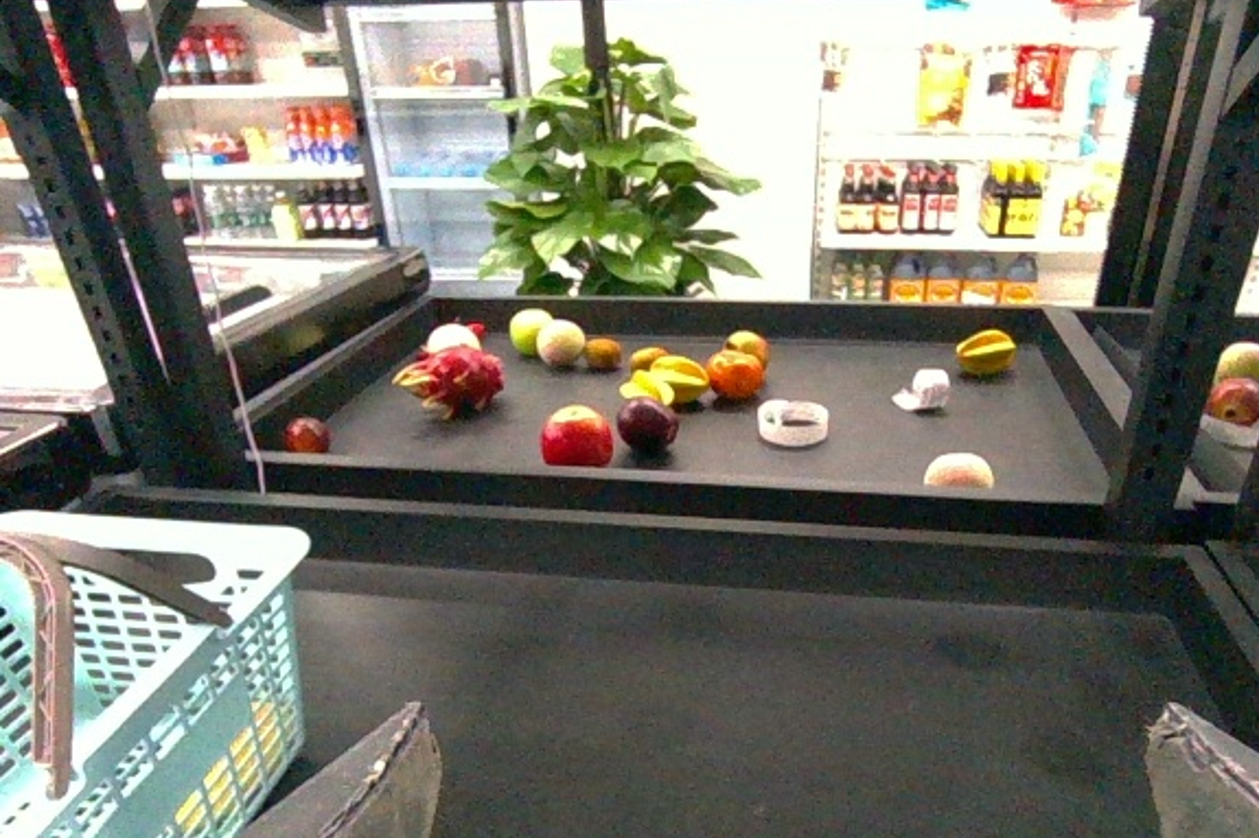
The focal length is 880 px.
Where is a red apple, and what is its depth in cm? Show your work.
Position in the image: (576, 436)
Edge pixels: (541, 435), (611, 435)
Size in the image = 611 − 541 = 70 px
Real size ≈ 8.8 cm
Depth = focal length × real size / size in the image = 880 × 8.8 / 70 = 110.6 cm
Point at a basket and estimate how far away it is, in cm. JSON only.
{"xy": [187, 703], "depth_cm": 53.9}
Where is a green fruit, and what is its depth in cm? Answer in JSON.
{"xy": [533, 320], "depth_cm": 150.5}
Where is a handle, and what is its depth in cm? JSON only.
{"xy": [51, 731], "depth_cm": 41.5}
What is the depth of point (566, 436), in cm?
109.8
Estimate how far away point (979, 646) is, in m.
0.79
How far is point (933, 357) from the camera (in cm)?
144.8
